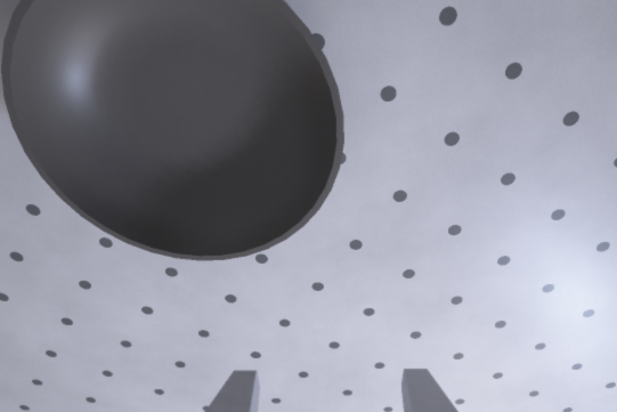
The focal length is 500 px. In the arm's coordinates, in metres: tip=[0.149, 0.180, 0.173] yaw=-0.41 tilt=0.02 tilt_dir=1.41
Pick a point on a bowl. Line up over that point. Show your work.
Bowl: at (176, 118)
Spot straight below the gripper: (330, 157)
Gap right in the picture ≈ -0.068 m
Gap up in the picture ≈ 0.022 m
Picture right, in the arm's axes = (cos(yaw), sin(yaw)) = (cos(-0.41), sin(-0.41)) = (0.917, -0.399)
Picture up, in the arm's axes = (-sin(yaw), cos(yaw)) = (0.399, 0.917)
Move = gap right × picture right + gap up × picture up = -0.068 × (0.917, -0.399) + 0.022 × (0.399, 0.917) = (-0.054, 0.047) m
Goal = tip + move = (0.149, 0.180) + (-0.054, 0.047) = (0.095, 0.227) m
Length of the move = √((-0.054)² + 0.047²) = 0.072 m
Lined up before the move (within 0.02 m)? 0.072 ≥ 0.02, so no
